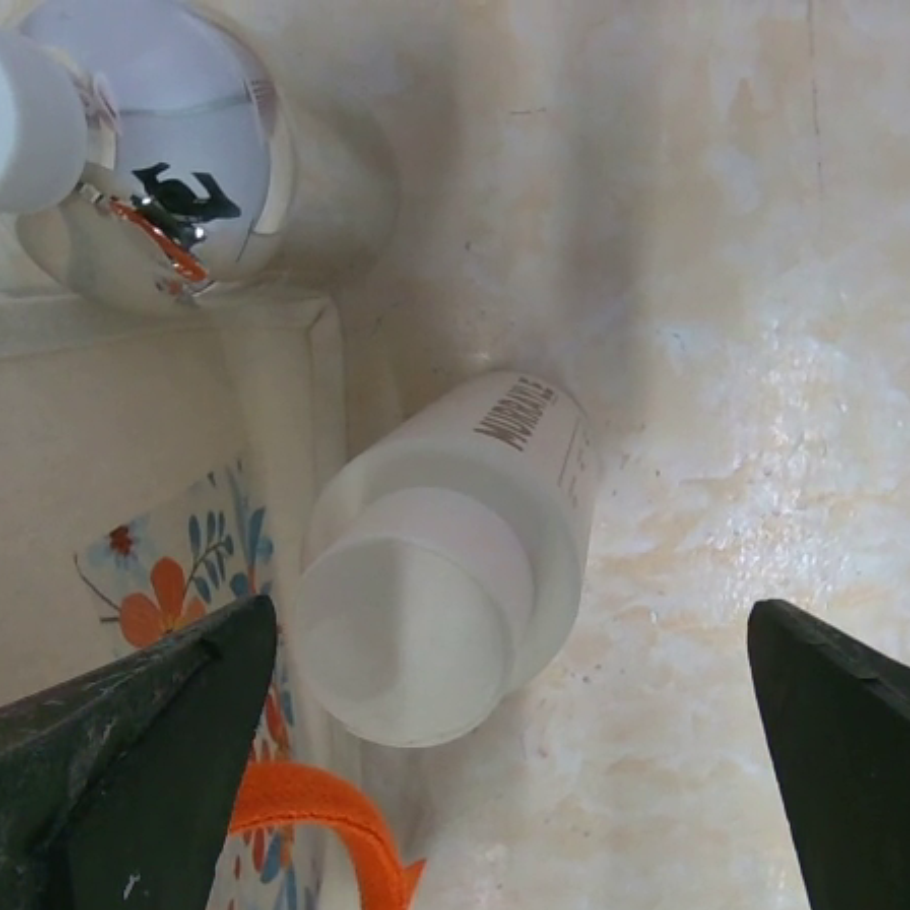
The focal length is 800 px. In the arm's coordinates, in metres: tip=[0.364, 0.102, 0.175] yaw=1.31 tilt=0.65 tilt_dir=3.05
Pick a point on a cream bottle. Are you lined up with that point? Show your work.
Cream bottle: pixel (447, 590)
Spot straight below the gripper: (523, 570)
Error right in the picture ~ -0.012 m
Error up in the picture ~ 0.000 m
Picture right, in the arm's axes = (cos(yaw), sin(yaw)) = (cos(1.31), sin(1.31)) = (0.258, 0.966)
Picture up, in the arm's axes = (-sin(yaw), cos(yaw)) = (-0.966, 0.258)
Move = error right * picture right + error up * picture up = -0.012 * (0.258, 0.966) + 0.000 * (-0.966, 0.258) = (-0.003, -0.012) m
Goal = tip + move = (0.364, 0.102) + (-0.003, -0.012) = (0.361, 0.090) m
Length of the move = sqrt((-0.003)**2 + (-0.012)**2) = 0.012 m
Lined up (within 0.02 m)? 0.012 < 0.02, so yes
